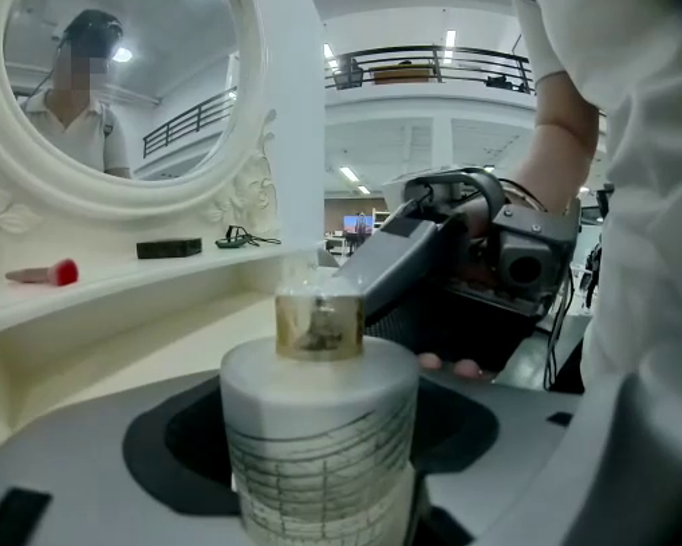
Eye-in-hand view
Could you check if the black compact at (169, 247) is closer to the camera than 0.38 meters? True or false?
true
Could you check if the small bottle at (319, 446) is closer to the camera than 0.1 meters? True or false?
true
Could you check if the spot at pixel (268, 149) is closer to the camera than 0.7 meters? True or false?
true
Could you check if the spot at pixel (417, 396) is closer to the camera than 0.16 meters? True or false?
true
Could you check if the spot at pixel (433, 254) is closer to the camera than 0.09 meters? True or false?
false
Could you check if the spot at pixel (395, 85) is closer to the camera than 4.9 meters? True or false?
true
